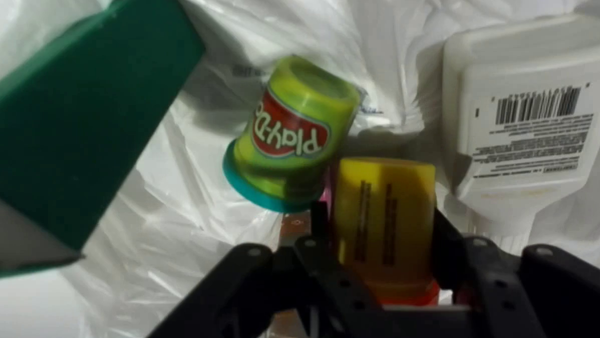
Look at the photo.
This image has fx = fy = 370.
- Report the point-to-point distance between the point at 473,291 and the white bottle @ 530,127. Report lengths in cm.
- around 8.0 centimetres
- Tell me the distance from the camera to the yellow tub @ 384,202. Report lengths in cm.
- around 13.8 centimetres
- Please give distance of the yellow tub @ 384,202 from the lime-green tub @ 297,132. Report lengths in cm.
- around 4.3 centimetres
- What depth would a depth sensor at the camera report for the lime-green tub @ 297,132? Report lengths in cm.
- around 14.4 centimetres
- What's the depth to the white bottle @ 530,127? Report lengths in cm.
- around 14.1 centimetres
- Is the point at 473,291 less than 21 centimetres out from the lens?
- yes
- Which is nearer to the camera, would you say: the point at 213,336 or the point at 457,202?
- the point at 213,336
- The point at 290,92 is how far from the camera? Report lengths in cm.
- around 13.9 centimetres
